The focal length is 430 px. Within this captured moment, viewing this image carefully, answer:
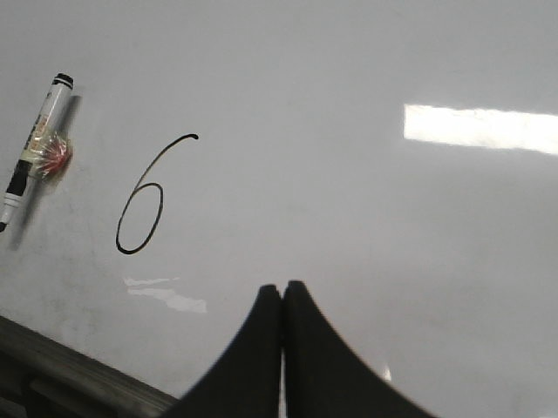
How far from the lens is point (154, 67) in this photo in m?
0.372

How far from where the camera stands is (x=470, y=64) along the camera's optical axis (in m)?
0.264

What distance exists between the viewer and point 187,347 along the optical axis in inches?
10.83

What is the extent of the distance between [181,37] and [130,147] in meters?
0.106

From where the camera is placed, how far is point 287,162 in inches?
11.43

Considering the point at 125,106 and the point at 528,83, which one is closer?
the point at 528,83

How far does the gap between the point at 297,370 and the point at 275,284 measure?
0.191 meters

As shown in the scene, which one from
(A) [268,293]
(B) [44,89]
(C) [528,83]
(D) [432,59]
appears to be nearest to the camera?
(A) [268,293]

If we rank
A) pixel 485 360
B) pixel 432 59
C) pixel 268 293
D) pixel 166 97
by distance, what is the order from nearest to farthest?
1. pixel 268 293
2. pixel 485 360
3. pixel 432 59
4. pixel 166 97

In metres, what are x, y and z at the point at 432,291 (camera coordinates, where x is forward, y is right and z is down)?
(0.231, 0.080, 0.049)

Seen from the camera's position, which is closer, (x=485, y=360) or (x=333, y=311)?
(x=485, y=360)

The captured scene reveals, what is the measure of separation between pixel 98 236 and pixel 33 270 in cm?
6.6

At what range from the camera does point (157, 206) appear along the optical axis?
1.054 ft

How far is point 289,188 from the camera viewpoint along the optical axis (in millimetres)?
283

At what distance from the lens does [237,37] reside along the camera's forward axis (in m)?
0.345

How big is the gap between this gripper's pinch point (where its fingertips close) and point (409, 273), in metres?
0.140

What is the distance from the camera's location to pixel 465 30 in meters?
0.272

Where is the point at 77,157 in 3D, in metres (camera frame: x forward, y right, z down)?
(0.371, -0.177, -0.037)

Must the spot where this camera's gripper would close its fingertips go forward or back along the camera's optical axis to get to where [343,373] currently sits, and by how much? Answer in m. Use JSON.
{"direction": "back", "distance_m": 0.045}

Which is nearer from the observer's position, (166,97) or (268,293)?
(268,293)

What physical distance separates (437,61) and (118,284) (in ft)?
0.873

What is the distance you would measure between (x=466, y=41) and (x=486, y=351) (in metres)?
0.184

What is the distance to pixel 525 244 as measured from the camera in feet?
0.727

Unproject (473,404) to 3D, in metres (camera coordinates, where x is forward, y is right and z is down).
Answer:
(0.208, 0.093, 0.099)

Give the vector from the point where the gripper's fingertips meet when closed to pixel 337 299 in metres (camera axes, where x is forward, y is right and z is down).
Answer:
(0.131, 0.032, 0.026)

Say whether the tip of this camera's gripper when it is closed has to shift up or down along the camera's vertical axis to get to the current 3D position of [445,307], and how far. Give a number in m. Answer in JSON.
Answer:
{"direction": "down", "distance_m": 0.025}

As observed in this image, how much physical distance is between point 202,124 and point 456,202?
0.192m
